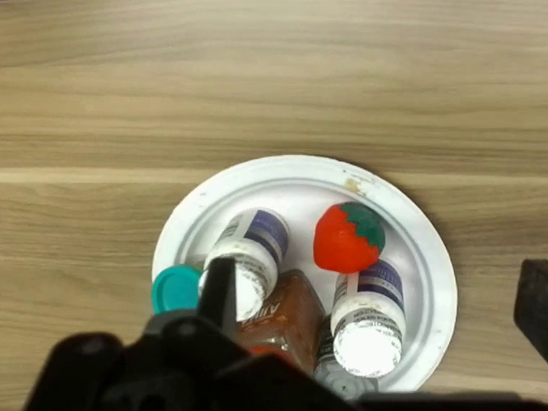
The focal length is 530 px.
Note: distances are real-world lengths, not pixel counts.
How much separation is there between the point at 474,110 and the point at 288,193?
0.136 m

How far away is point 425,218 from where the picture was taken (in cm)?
35.2

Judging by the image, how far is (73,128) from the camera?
15.65 inches

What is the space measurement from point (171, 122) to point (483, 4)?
22.0cm

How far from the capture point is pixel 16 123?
40.5 centimetres

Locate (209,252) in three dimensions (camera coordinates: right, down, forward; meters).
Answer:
(-0.049, 0.036, 0.400)

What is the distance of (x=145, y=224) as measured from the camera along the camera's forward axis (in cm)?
41.6

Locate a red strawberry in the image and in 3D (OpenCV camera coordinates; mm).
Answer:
(348, 237), at (48, 21, 339)

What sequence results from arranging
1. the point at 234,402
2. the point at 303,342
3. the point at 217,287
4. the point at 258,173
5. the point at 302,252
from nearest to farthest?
the point at 234,402
the point at 217,287
the point at 303,342
the point at 258,173
the point at 302,252

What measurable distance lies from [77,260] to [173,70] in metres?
0.184

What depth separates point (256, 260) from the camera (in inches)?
13.53

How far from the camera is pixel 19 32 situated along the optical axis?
0.379 meters

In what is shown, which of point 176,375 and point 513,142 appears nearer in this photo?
point 176,375

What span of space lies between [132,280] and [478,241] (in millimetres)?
273

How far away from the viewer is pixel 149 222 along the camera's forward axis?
41.5 centimetres

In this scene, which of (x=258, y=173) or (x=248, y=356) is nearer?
(x=248, y=356)

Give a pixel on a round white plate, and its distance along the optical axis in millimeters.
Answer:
[277, 169], 360 millimeters

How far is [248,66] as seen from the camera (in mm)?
357

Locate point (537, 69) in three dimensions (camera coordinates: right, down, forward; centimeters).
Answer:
(16.3, -8.4, 32.4)
